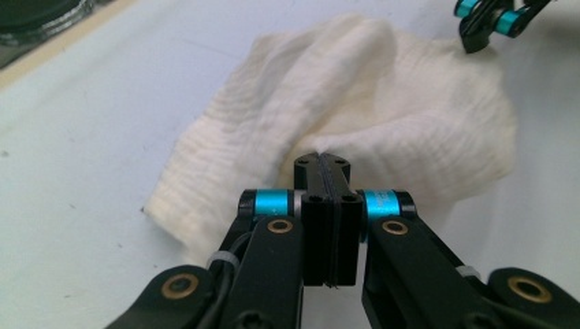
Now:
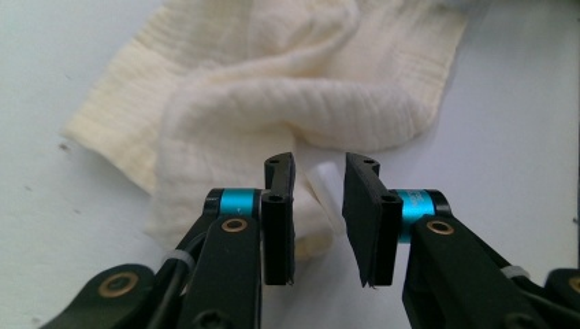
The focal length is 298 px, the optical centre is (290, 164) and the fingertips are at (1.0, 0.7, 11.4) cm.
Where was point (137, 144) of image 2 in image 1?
[188, 214]
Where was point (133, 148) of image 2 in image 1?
[185, 219]
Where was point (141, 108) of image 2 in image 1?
[197, 181]
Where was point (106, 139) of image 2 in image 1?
[169, 216]
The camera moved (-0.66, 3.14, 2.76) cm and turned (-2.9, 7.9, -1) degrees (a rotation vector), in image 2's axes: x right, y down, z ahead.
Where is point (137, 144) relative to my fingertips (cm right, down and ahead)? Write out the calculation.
In image 1: (188, 214)
Lens distortion: small
Corrected for the turn = (188, 214) rotated by (2.9, -7.9, 1) degrees = (140, 199)
Disparity in y = 199 - 144 = 55 px
Pixels from centre = 199 - 164 = 35 px
Depth = (focal length · move down - pixels from centre · move ahead) / disparity = (298 · 3.14 - 35 · 2.76) / 55 = (935.72 - 96.6) / 55 = 839.12 / 55 = 15.3 cm
Right of the camera = (x - centre x) · depth / focal length = (137 - 290) · 15.3 / 298 = -7.9 cm
Down from the camera = (y - centre y) · depth / focal length = (144 - 164) · 15.3 / 298 = -1.0 cm
Offset = (right, down, depth) - fingertips = (-7.9, -1.0, 15.3) - (1.0, 0.7, 11.4) = (-8.9, -1.7, 3.9) cm
Between the fingers? no
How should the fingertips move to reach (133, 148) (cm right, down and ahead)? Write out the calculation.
In image 1: (185, 219)
Lens distortion: small
Corrected for the turn = (185, 219) rotated by (2.9, -7.9, 1) degrees = (136, 204)
Disparity in y = 204 - 148 = 56 px
Pixels from centre = 204 - 164 = 40 px
Depth = (focal length · move down - pixels from centre · move ahead) / disparity = (298 · 3.14 - 40 · 2.76) / 56 = (935.72 - 110.4) / 56 = 825.32 / 56 = 14.7 cm
Right of the camera = (x - centre x) · depth / focal length = (133 - 290) · 14.7 / 298 = -7.7 cm
Down from the camera = (y - centre y) · depth / focal length = (148 - 164) · 14.7 / 298 = -0.8 cm
Offset = (right, down, depth) - fingertips = (-7.7, -0.8, 14.7) - (1.0, 0.7, 11.4) = (-8.7, -1.5, 3.3) cm
Between the fingers? no
